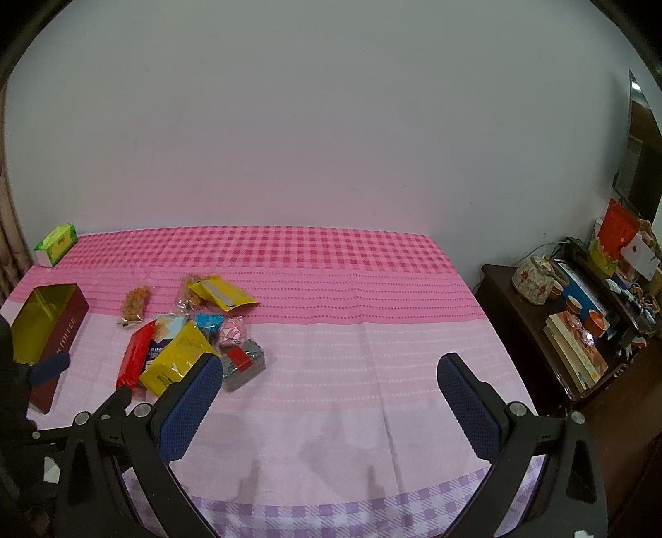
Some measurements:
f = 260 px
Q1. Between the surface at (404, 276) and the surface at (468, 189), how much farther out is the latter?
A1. approx. 7.2 cm

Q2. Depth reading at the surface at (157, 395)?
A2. approx. 20.6 cm

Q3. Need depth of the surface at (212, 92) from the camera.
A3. approx. 36.7 cm

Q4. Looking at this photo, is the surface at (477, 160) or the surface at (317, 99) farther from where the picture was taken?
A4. the surface at (477, 160)

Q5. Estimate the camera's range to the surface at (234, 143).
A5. approx. 44.8 cm

